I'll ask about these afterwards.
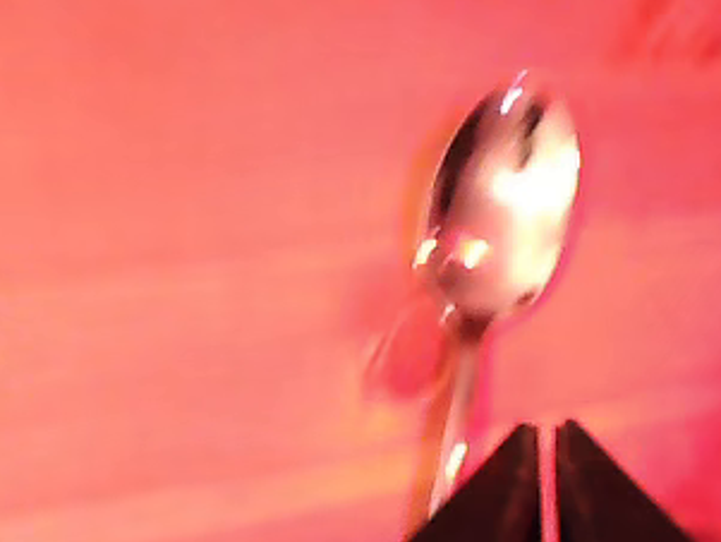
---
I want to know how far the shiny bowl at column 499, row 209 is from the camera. It's 27.3 centimetres away.
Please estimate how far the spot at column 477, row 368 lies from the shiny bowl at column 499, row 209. Around 4.0 centimetres, point to point.
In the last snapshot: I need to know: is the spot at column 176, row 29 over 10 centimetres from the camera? yes
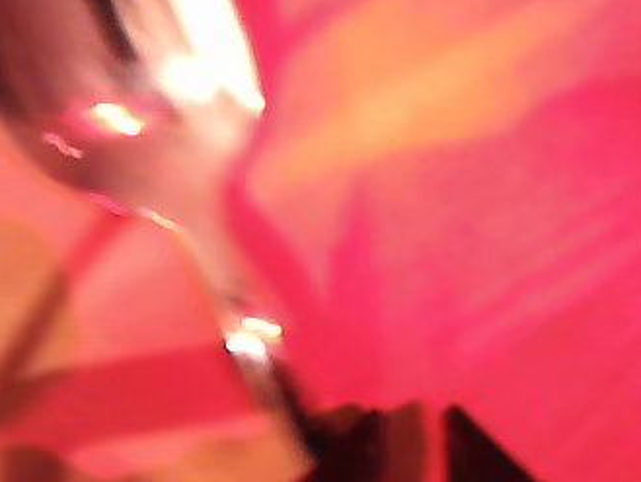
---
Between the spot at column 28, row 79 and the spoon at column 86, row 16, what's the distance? Approximately 1.2 centimetres.
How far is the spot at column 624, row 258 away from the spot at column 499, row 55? I'd say 4.2 centimetres.
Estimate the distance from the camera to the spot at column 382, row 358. It's 14.6 centimetres away.
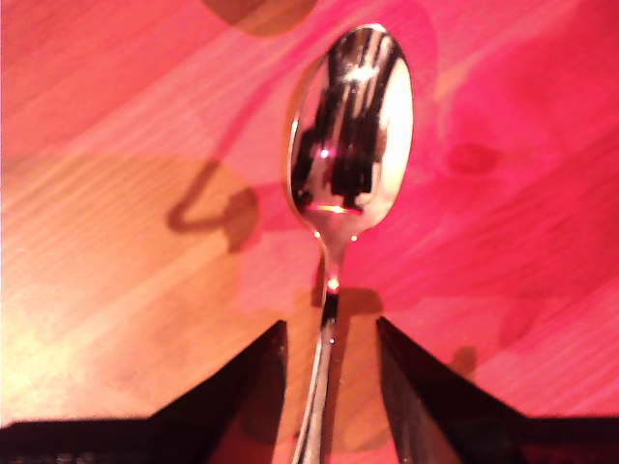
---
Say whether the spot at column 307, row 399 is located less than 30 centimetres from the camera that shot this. yes
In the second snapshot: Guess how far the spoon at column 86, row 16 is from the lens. About 12.4 centimetres from the camera.
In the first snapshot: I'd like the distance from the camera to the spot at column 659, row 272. The camera is 29.2 centimetres from the spot at column 659, row 272.
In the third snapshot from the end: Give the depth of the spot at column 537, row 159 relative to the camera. Estimated at 27.6 centimetres.
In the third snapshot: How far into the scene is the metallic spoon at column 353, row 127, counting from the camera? It's about 12.7 centimetres away.
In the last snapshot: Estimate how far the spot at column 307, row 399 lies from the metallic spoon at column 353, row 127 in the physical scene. Close to 10.0 centimetres.
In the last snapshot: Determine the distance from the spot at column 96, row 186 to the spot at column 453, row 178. They're about 11.9 centimetres apart.
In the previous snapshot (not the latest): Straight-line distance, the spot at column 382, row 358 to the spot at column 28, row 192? Best guess: 6.1 centimetres.
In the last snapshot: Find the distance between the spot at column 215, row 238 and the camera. I'd estimate 14.9 centimetres.
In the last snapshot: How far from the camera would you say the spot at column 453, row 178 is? It's 15.1 centimetres away.
